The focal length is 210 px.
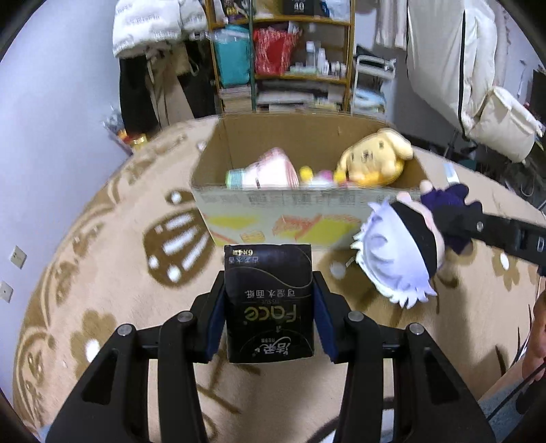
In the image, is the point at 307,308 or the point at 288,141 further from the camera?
the point at 288,141

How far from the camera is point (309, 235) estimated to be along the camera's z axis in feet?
0.761

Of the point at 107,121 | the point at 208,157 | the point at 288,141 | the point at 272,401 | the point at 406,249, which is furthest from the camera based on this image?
the point at 107,121

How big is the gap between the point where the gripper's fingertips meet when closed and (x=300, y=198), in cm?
7.9

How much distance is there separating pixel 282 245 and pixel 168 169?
1.122 ft

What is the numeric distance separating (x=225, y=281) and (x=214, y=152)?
0.184m

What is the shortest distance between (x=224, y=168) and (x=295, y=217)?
138 mm

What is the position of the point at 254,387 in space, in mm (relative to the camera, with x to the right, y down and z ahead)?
(-15, 165, 162)

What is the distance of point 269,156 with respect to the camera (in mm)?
299

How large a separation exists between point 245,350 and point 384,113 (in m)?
1.145

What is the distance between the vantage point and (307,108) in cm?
99.2

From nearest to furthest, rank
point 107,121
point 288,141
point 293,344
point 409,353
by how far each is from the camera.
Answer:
point 409,353
point 293,344
point 288,141
point 107,121

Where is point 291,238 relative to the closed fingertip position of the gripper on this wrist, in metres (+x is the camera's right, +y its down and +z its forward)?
(0.024, -0.016, 0.108)

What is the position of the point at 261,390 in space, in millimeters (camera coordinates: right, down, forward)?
(-8, 167, 160)

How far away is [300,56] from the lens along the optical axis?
0.841m

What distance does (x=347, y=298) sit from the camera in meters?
0.219

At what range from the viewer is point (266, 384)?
6.45 inches

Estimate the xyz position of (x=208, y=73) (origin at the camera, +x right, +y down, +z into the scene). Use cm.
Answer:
(-34.7, -84.4, 93.2)

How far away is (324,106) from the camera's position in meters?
0.960

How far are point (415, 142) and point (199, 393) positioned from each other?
1.667 meters

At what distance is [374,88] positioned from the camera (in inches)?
36.50

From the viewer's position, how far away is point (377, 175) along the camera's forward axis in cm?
23.1

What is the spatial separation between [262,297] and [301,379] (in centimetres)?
14.4

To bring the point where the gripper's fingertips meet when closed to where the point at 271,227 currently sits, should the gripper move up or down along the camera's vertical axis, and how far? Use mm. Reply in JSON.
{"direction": "up", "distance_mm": 29}

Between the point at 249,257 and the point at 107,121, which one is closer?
the point at 249,257

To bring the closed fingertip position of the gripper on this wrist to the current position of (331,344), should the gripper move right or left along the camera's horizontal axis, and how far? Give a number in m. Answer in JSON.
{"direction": "right", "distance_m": 0.024}

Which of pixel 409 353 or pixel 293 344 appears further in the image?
pixel 293 344
